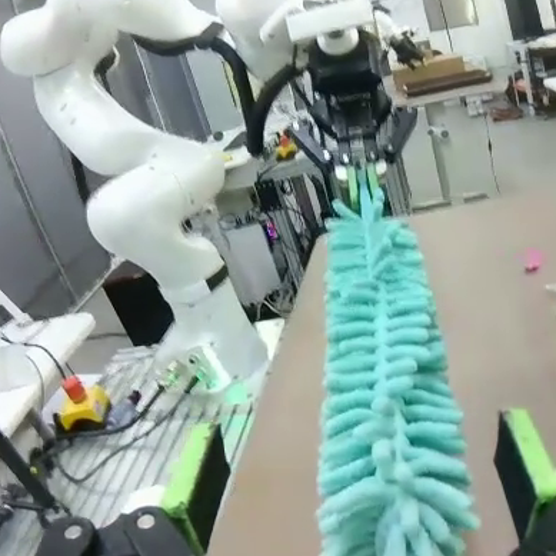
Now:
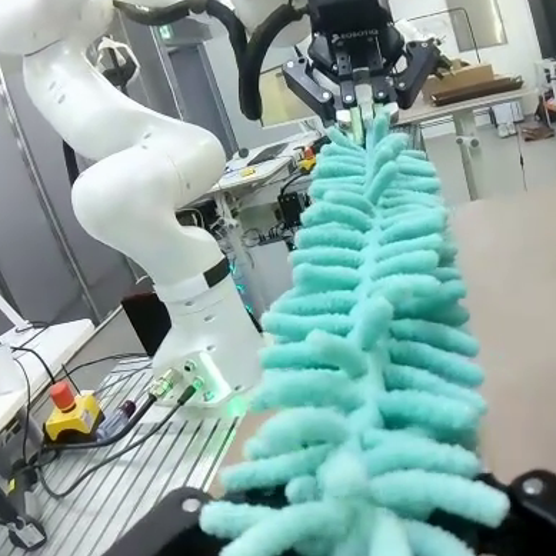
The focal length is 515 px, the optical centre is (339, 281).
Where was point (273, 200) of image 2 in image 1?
[249, 185]
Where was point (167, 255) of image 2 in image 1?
[174, 264]
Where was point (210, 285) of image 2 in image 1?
[211, 288]
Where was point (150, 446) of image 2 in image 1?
[159, 431]
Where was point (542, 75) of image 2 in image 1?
[512, 56]
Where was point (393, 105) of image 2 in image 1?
[382, 163]
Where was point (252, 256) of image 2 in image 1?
[228, 239]
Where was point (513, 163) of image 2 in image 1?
[482, 149]
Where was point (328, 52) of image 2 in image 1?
[327, 113]
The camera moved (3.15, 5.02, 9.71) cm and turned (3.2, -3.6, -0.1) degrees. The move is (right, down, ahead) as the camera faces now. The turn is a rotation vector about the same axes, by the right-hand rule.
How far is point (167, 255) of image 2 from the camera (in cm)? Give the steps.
Same point in image 1: (174, 264)
Lens distortion: too large to triangulate
Depth ≈ 66.9 cm
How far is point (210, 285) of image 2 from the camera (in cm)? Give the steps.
Same point in image 1: (211, 288)
Lens distortion: small
Without the rotation = (211, 288) rotated by (-3.2, 3.6, 0.1) degrees = (245, 316)
Shift in x = 245 - 210 = 35 px
Pixels from centre = 245 - 339 = -94 px
Depth = (focal length × move right - pixels from centre × move ahead) / shift = (515 × 3.15 - (-94) × 9.71) / 35 = (1622.25 - (-912.74)) / 35 = 2534.99 / 35 = 72.4 cm
